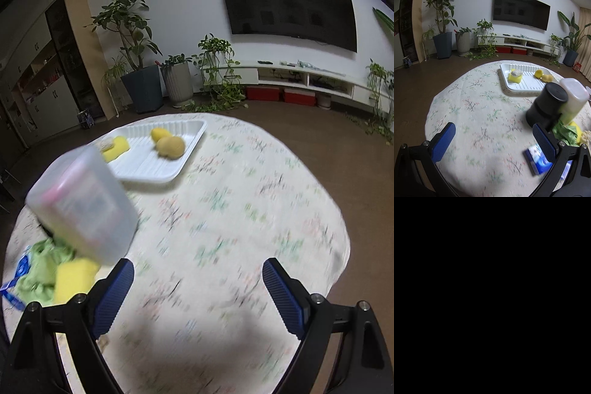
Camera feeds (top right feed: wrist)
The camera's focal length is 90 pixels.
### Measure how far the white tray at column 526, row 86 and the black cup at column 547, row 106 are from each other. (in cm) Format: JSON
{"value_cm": 19.2}

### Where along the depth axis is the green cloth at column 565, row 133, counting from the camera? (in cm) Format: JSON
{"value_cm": 16.8}

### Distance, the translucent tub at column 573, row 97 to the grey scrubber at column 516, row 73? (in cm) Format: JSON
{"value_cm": 22.0}

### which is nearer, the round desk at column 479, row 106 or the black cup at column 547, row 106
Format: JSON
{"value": "black cup"}

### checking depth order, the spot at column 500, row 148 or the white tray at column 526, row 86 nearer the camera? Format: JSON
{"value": "spot at column 500, row 148"}

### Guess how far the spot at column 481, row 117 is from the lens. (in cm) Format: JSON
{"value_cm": 25.1}

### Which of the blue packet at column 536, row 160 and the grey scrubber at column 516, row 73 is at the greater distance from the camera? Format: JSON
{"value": "grey scrubber"}

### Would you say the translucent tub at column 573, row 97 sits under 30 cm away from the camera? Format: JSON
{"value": true}

